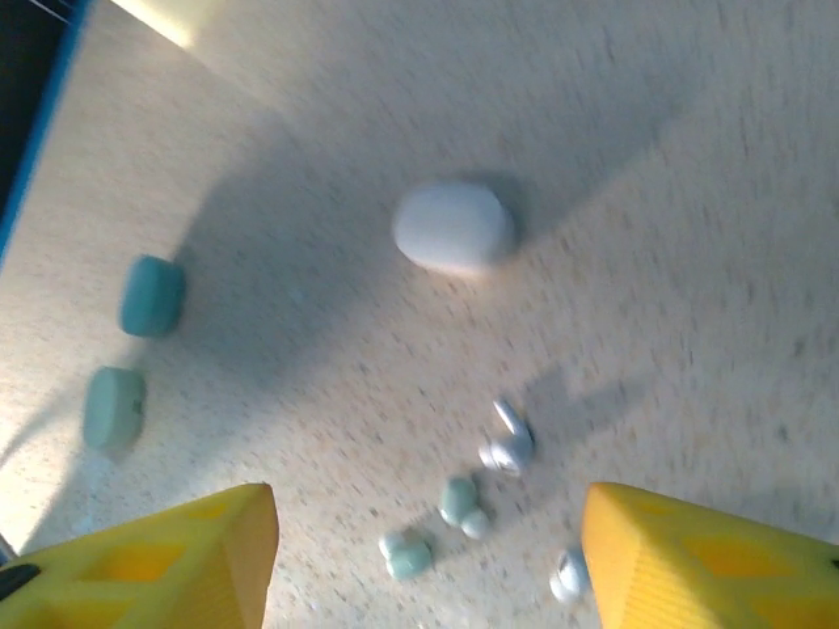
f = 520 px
[request] In this picture, the white stemmed earbud at 507,455 is left of the gripper or right?
[1] right
[2] left
[reply] 1
[request] Is the white stemmed earbud at 507,455 still farther away than 5.6 centimeters along the line the tool tip is pointing?
[1] No
[2] Yes
[reply] 2
